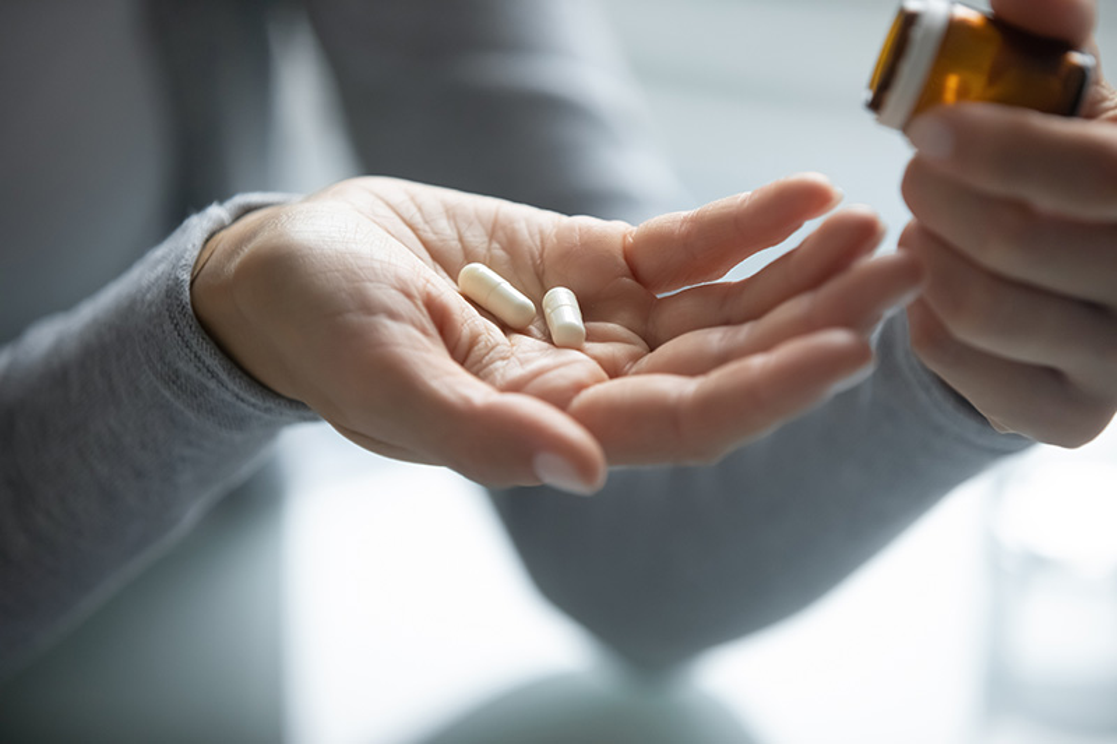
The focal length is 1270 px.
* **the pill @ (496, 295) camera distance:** 258 millimeters.
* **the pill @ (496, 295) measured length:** 18 millimeters.
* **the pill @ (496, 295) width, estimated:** 7 millimeters.
